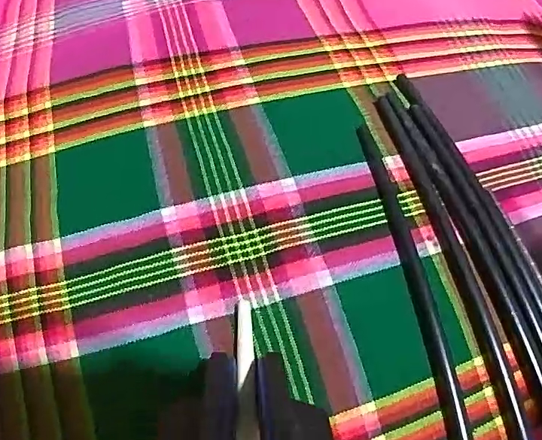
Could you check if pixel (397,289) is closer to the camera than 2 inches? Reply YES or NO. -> NO
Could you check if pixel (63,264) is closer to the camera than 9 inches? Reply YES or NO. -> YES
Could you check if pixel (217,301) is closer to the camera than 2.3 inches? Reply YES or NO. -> NO
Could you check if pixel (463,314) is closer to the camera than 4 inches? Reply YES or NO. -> NO
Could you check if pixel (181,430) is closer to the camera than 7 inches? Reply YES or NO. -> YES
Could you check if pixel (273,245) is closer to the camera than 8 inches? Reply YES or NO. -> YES
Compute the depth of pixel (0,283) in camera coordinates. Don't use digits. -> Five inches
